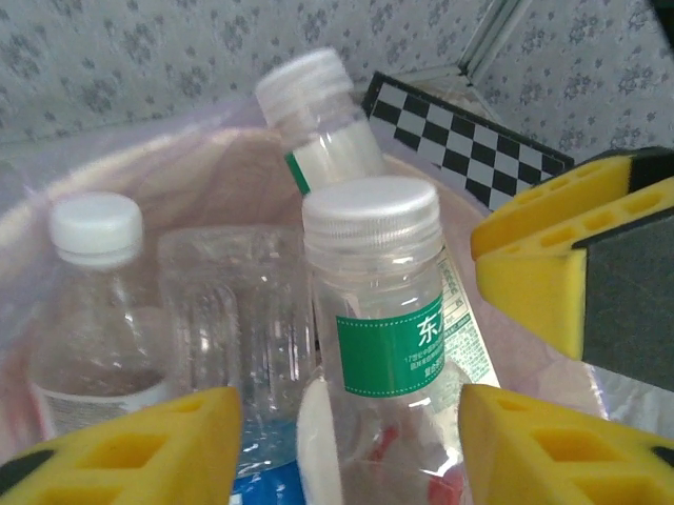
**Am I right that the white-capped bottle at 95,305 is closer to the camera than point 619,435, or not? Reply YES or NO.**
NO

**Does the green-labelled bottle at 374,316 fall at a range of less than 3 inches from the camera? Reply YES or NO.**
NO

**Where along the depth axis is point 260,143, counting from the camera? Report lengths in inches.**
Roughly 7.8 inches.

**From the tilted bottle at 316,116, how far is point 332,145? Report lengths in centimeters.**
They're about 1.3 centimeters apart.

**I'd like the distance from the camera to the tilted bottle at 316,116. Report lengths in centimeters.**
Its depth is about 17.0 centimeters.

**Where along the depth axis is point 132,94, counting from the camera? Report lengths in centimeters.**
52.0 centimeters from the camera.

